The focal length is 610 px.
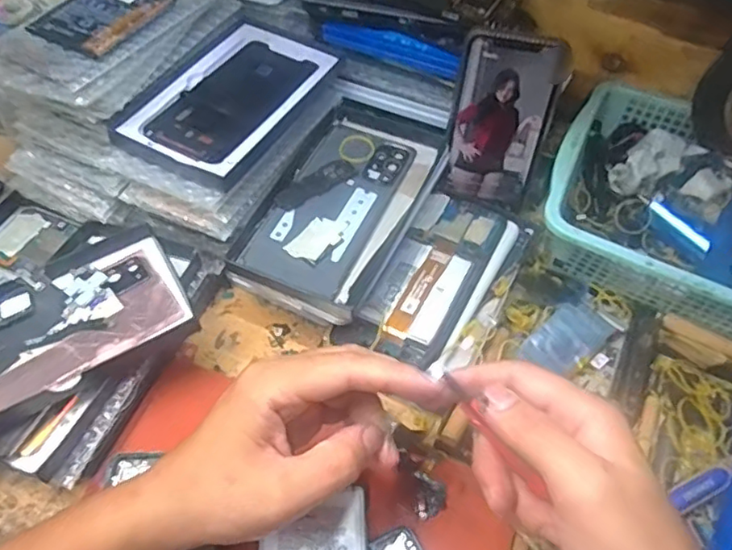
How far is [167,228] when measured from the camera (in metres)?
0.458

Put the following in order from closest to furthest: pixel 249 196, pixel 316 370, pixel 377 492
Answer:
pixel 316 370 < pixel 377 492 < pixel 249 196

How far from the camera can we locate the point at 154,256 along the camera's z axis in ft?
1.416

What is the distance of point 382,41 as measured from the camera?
0.489 meters

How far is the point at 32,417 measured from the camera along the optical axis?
0.361 meters

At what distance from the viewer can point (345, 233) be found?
433 mm

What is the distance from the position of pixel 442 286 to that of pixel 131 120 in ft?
0.810

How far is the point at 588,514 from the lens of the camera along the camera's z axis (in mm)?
251

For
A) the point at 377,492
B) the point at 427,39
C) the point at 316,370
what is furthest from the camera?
the point at 427,39

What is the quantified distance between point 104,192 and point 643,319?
405mm

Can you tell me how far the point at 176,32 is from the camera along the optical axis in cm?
44.3

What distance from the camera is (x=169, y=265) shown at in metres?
0.427

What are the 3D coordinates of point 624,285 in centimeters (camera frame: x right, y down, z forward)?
(18.9, 0.8, 45.5)

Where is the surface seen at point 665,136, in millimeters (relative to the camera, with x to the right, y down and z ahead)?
(246, -114, 512)

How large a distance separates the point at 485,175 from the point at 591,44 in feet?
0.458

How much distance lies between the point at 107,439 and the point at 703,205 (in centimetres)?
46.4

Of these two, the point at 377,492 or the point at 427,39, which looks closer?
the point at 377,492

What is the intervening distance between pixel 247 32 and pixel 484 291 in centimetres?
28.2

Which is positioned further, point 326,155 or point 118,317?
point 326,155

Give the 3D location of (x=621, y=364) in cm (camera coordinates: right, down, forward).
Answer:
(18.2, 6.4, 44.4)

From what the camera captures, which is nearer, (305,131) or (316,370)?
(316,370)

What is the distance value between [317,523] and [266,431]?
0.347 ft

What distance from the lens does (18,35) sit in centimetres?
39.8
